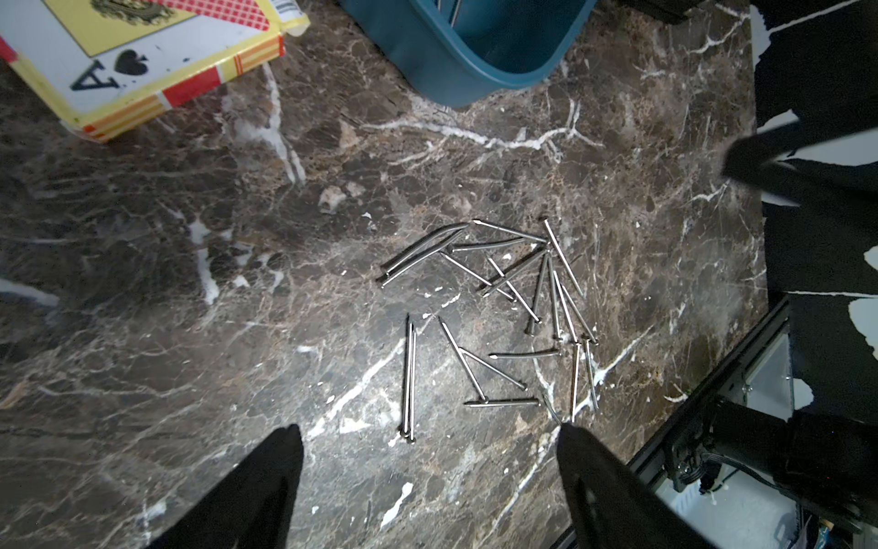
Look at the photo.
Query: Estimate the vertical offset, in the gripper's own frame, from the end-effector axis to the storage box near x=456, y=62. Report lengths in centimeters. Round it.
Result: Up: 10 centimeters.
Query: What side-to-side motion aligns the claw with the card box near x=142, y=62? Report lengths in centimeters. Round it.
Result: Left: 12 centimeters.
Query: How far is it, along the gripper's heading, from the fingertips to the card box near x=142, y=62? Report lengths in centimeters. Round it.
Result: 8 centimeters.
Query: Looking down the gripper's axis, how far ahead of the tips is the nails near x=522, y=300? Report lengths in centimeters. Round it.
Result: 15 centimeters.
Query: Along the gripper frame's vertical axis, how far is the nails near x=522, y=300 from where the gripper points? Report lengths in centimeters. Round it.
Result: Down: 5 centimeters.
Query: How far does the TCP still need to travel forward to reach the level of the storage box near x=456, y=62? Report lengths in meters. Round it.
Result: 0.11 meters.
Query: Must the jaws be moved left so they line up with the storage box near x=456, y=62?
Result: No.
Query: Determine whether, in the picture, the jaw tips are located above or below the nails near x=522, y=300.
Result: Below.
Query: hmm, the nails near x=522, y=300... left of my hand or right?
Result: Right.
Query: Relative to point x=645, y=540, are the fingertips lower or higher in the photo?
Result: Higher.
